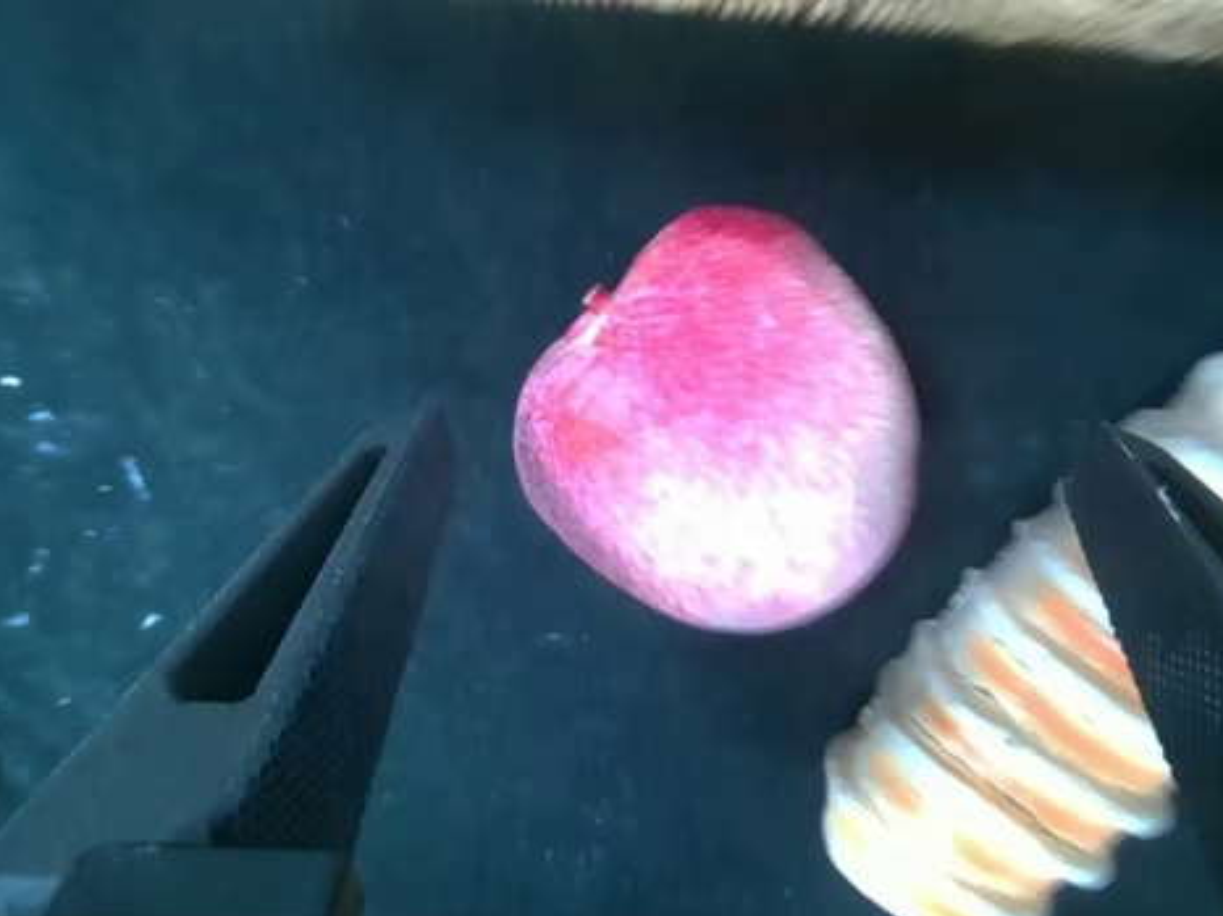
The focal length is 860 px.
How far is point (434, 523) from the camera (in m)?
0.12
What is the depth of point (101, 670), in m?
0.22
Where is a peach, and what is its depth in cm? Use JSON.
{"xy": [723, 418], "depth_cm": 12.1}
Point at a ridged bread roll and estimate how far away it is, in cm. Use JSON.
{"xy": [1095, 709], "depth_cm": 16.0}
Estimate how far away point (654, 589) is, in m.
0.14
